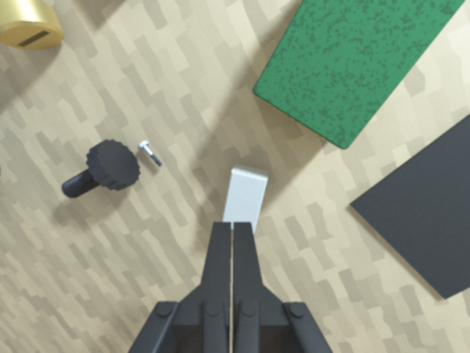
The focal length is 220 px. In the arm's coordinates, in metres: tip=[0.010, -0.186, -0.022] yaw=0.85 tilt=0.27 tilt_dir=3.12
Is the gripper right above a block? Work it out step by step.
Block: at (244, 195)
Where the gripper would land: (243, 202)
Offset right in the image ≈ 0.000 m
Offset up in the image ≈ 0.006 m
Image right, in the arm's axes = (cos(yaw), sin(yaw)) = (cos(0.85), sin(0.85)) = (0.660, 0.751)
Image up, in the arm's axes = (-sin(yaw), cos(yaw)) = (-0.751, 0.660)
Move = offset right × image right + offset up × image up = 0.000 × (0.660, 0.751) + 0.006 × (-0.751, 0.660) = (-0.005, 0.004) m
Target = tip + move = (0.010, -0.186) + (-0.005, 0.004) = (0.005, -0.182) m
Length of the move = √((-0.005)² + 0.004²) = 0.006 m
Lined up (within 0.02 m)? 0.006 < 0.02, so yes
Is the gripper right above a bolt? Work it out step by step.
Bolt: at (149, 152)
Where the gripper would land: (243, 202)
Offset right in the image ≈ -0.079 m
Offset up in the image ≈ 0.029 m
Image right, in the arm's axes = (cos(yaw), sin(yaw)) = (cos(0.85), sin(0.85)) = (0.660, 0.751)
Image up, in the arm's axes = (-sin(yaw), cos(yaw)) = (-0.751, 0.660)
Move = offset right × image right + offset up × image up = -0.079 × (0.660, 0.751) + 0.029 × (-0.751, 0.660) = (-0.074, -0.040) m
Target = tip + move = (0.010, -0.186) + (-0.074, -0.040) = (-0.064, -0.226) m
Length of the move = √((-0.074)² + (-0.040)²) = 0.084 m
Lined up (within 0.02 m)? 0.084 ≥ 0.02, so no
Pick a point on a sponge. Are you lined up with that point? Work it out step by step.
Sponge: at (347, 60)
Where the gripper would land: (243, 202)
Offset right in the image ≈ 0.050 m
Offset up in the image ≈ 0.087 m
Image right, in the arm's axes = (cos(yaw), sin(yaw)) = (cos(0.85), sin(0.85)) = (0.660, 0.751)
Image up, in the arm's axes = (-sin(yaw), cos(yaw)) = (-0.751, 0.660)
Move = offset right × image right + offset up × image up = 0.050 × (0.660, 0.751) + 0.087 × (-0.751, 0.660) = (-0.032, 0.095) m
Target = tip + move = (0.010, -0.186) + (-0.032, 0.095) = (-0.022, -0.091) m
Length of the move = √((-0.032)² + 0.095²) = 0.100 m
Lined up (within 0.02 m)? 0.100 ≥ 0.02, so no
